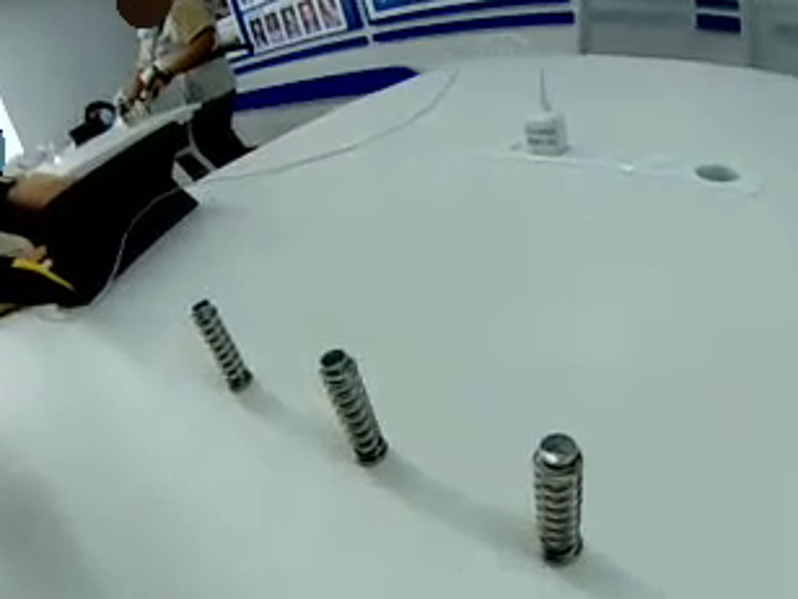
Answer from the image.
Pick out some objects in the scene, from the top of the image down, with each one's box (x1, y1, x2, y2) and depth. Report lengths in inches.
1. white plastic device: [523, 70, 570, 156], 18.4 in
2. metal spring: [192, 301, 254, 392], 11.4 in
3. metal spring: [321, 350, 389, 464], 8.6 in
4. metal spring: [534, 433, 583, 565], 6.0 in

